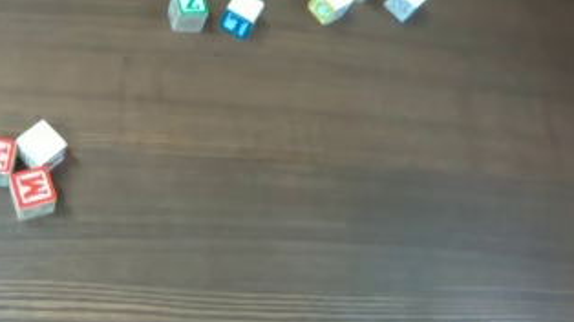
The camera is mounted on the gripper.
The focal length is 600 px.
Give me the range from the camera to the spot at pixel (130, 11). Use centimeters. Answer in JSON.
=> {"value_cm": 57.0}
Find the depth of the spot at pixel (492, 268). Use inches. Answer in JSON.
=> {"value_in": 24.0}
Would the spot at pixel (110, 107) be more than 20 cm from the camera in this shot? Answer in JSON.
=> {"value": true}
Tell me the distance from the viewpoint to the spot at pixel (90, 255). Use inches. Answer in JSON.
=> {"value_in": 18.2}
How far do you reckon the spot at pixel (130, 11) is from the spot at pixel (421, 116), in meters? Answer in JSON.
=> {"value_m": 0.318}
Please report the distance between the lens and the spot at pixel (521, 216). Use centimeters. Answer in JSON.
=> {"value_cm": 65.0}
